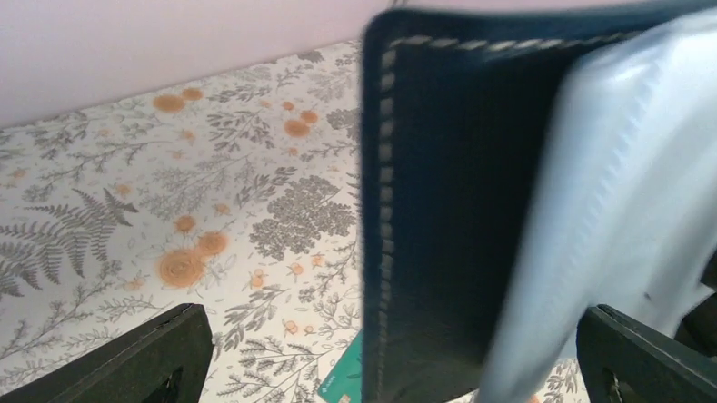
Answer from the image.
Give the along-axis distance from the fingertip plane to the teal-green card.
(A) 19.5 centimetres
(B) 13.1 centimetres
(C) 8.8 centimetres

A

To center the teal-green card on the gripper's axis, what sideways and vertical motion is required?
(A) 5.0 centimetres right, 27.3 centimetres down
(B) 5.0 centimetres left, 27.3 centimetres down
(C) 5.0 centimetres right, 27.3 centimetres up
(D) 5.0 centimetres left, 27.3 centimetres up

B

